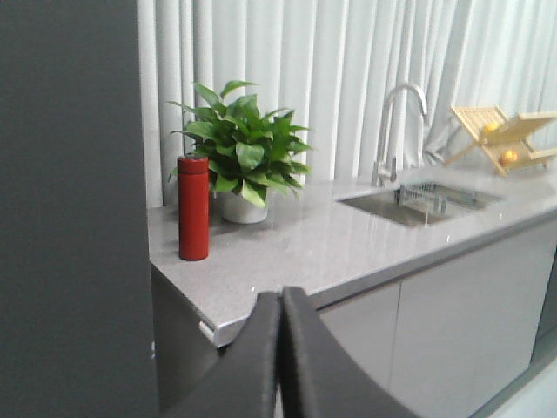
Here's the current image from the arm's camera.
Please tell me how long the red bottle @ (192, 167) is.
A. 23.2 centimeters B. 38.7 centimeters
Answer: A.
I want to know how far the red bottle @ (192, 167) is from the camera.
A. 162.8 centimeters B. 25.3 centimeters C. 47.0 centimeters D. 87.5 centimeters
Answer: D.
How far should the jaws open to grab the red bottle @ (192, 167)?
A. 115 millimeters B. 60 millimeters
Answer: B.
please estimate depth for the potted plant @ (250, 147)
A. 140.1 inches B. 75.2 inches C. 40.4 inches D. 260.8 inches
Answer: C.
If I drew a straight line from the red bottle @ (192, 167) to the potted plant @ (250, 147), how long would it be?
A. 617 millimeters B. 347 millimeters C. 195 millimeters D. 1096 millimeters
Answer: C.
